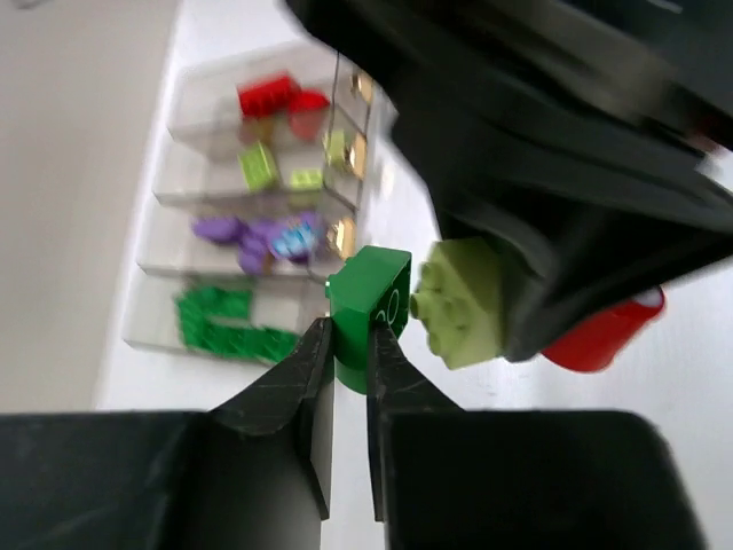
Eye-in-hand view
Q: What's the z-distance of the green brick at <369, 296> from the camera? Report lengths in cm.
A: 13.6 centimeters from the camera.
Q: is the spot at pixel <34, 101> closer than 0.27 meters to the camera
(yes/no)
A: no
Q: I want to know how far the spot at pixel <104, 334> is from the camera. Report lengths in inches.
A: Close to 22.1 inches.
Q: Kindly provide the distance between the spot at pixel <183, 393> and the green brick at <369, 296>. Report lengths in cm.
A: approx 42.8 centimeters
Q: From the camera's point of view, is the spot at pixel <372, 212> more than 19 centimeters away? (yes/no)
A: yes
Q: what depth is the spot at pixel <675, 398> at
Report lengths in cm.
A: It's about 30.1 centimeters away.
